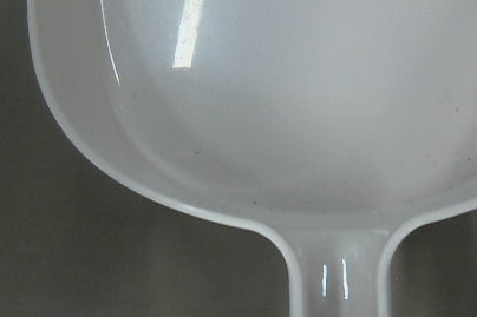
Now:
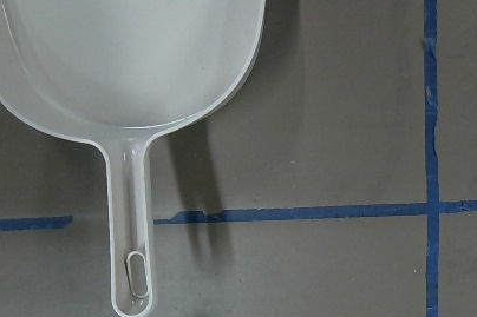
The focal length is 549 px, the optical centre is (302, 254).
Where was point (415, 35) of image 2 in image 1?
out of view
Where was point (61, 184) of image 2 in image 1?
[154, 301]
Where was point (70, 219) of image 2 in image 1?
out of view
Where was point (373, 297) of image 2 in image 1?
out of view
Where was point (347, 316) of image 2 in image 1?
out of view
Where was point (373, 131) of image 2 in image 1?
out of view
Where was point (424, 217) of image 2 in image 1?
out of view
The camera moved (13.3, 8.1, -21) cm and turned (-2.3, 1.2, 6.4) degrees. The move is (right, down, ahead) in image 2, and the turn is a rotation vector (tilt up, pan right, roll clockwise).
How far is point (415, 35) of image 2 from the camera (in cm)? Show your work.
In image 1: out of view, so can't triangulate
Depth by eye ≈ 44.8 cm
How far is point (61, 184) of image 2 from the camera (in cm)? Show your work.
In image 1: (154, 301)
Lens distortion: small
With the camera's turn undone = (154, 301) rotated by (2.3, -1.2, -6.4) degrees = (147, 296)
Shift in y = 296 - 184 = 112 px
Pixels from centre = 296 - 254 = 42 px
Depth = (focal length × move down - pixels from centre × move ahead) / shift = (549 × 8.1 - 42 × (-21)) / 112 = (4446.9 - (-882)) / 112 = 5328.9 / 112 = 47.6 cm
